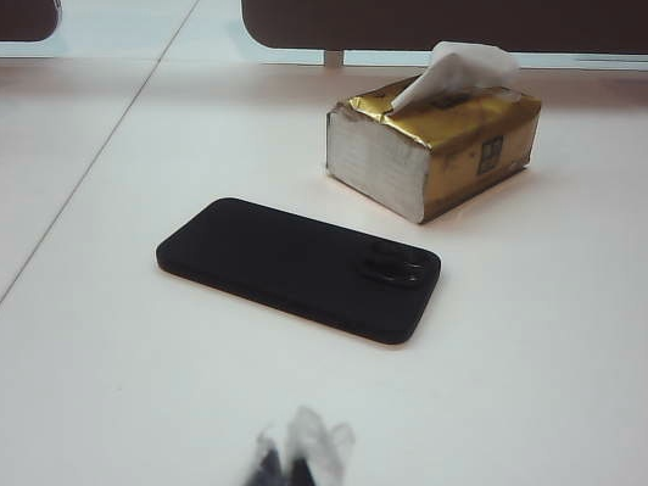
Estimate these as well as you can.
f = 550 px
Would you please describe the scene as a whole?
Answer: A black phone lies face down on a pale, smooth surface, with a gold tissue packet behind it and a white tissue poking out of the top. Dark panels run along the back, and the tips of a gripper show at the bottom edge.
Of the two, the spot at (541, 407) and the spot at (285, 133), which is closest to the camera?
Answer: spot at (541, 407)
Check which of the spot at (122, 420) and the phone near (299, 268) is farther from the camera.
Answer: phone near (299, 268)
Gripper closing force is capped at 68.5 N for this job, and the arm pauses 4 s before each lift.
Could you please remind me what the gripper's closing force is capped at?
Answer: 68.5 N
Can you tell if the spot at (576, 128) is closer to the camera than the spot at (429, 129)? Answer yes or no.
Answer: no
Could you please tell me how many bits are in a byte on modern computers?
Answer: Eight bits
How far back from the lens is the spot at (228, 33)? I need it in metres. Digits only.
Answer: 0.750
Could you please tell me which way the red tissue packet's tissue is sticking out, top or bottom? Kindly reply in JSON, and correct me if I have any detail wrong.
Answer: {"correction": "The tissue packet is gold, not red.", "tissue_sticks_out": "top"}
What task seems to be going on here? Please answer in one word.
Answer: Grasping
